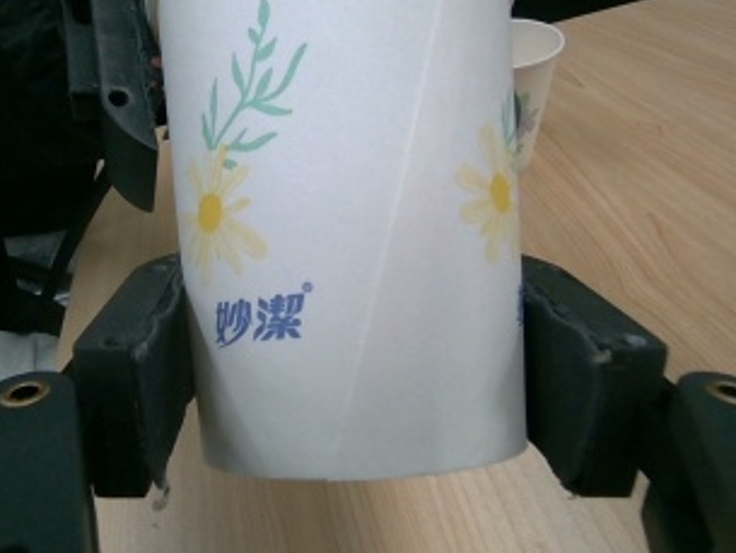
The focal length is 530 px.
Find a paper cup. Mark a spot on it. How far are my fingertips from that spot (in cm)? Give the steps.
Where the fingertips would meet: pixel (342, 293), depth ≈ 11.2 cm
Paper cup: pixel (341, 136), depth ≈ 6.9 cm
Ahead = object depth - fingertip depth = 6.9 - 11.2 = -4.3 cm
Right of the fingertips ≈ -0.3 cm
Down from the fingertips ≈ -2.3 cm
Distance = sqrt(ahead^2 + right^2 + down^2) = sqrt((-4.3)^2 + (-0.3)^2 + (-2.3)^2) = 4.9 cm
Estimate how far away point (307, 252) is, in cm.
7.1
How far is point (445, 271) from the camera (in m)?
0.071
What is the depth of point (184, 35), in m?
0.077
